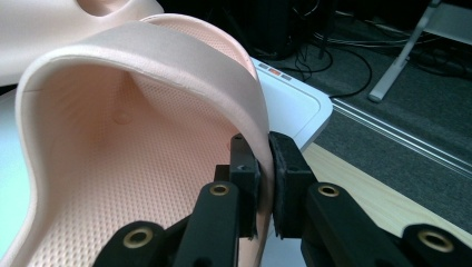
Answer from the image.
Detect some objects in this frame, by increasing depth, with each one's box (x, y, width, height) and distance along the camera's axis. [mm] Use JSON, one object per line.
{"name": "grey metal stand", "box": [368, 0, 73, 102], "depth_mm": 1349}
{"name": "black cable", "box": [409, 49, 59, 30], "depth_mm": 1522}

